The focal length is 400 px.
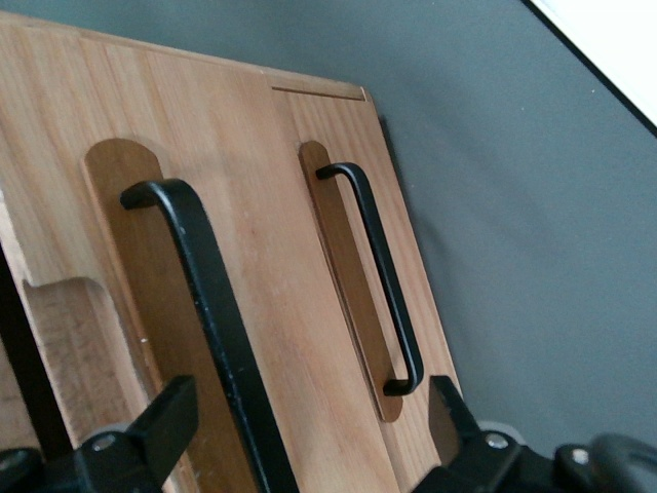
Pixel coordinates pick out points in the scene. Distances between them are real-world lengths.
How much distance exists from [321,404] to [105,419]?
0.380 feet

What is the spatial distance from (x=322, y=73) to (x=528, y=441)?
41.9 cm

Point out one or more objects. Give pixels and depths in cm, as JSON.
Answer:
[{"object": "like black handle", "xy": [389, 277], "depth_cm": 26.0}]

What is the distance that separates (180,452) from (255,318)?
0.247ft

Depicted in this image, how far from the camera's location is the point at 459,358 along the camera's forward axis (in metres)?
0.401

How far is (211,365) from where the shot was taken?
16.6cm

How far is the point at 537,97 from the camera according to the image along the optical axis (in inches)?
11.99

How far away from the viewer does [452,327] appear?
39.6 cm

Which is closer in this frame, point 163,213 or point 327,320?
point 163,213

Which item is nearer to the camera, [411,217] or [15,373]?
[15,373]

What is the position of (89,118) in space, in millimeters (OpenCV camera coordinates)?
(-91, -48, 146)

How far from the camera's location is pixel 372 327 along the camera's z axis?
279 mm

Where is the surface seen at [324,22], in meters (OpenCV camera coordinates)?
(-0.008, -0.223, 0.389)

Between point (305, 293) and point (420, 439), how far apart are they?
17.4cm

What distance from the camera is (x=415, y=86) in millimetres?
356

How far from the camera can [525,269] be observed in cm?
34.2

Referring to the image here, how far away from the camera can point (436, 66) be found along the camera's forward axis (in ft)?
1.119

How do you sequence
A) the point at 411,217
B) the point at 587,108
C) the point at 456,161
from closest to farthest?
1. the point at 587,108
2. the point at 456,161
3. the point at 411,217
